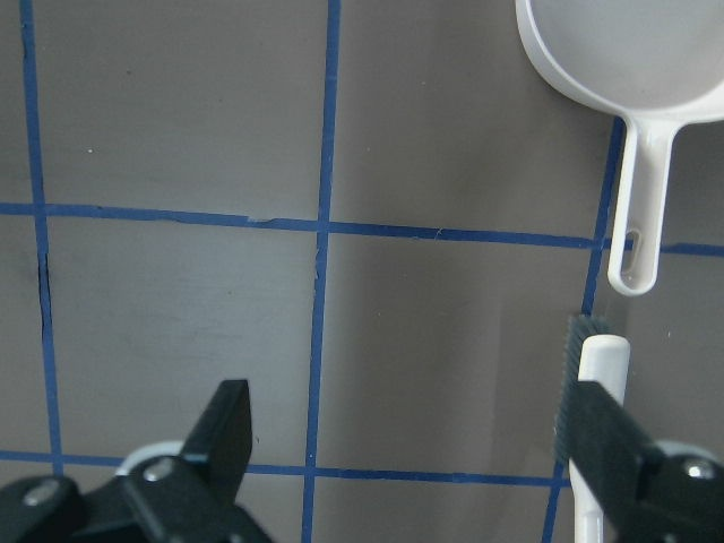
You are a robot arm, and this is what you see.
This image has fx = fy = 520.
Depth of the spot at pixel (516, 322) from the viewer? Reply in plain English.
I'd estimate 0.465 m.
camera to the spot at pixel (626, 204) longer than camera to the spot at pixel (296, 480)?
nope
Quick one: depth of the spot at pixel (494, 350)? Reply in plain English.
The camera is 0.468 m from the spot at pixel (494, 350).
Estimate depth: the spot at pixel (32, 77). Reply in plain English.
I'd estimate 0.409 m.
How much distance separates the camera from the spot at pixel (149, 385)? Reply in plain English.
Depth: 0.463 m.
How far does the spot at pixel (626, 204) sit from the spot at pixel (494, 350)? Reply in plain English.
Around 0.171 m, point to point.
